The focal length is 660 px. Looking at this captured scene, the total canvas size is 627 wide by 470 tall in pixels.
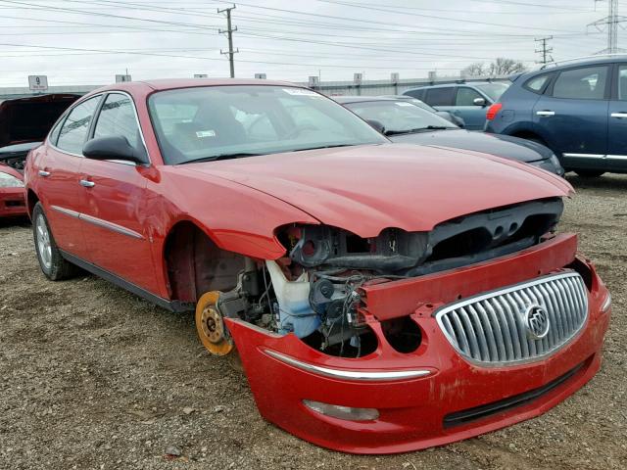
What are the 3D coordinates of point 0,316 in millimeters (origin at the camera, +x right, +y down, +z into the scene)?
(-2149, 562, 4520)

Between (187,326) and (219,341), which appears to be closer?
(219,341)

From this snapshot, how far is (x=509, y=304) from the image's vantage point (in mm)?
2572

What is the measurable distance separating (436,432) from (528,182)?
123 cm

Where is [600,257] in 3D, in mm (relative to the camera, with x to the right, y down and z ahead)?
(2219, 171, 5098)

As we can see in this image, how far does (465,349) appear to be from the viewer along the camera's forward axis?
7.93 ft

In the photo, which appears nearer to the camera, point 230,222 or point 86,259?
point 230,222

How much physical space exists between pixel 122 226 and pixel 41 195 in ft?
5.78

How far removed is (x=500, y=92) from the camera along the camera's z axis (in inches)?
540

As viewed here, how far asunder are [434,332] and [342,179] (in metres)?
0.81

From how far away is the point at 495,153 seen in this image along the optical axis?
637cm

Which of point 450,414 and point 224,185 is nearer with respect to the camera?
point 450,414

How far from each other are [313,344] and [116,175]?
5.61 feet

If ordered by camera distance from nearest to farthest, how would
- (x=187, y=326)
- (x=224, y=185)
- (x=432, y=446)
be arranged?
(x=432, y=446)
(x=224, y=185)
(x=187, y=326)

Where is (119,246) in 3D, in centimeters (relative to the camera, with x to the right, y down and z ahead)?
(-113, 7, 382)

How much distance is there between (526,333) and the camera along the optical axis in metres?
2.54

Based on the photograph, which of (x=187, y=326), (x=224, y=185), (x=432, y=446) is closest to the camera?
(x=432, y=446)

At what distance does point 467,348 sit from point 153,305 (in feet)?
8.79

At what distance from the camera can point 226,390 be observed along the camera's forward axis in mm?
3135

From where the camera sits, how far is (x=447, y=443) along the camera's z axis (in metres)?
2.44

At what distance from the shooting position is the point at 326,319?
253 centimetres

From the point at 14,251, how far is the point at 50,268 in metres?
1.78

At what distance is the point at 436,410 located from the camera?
2.38 metres
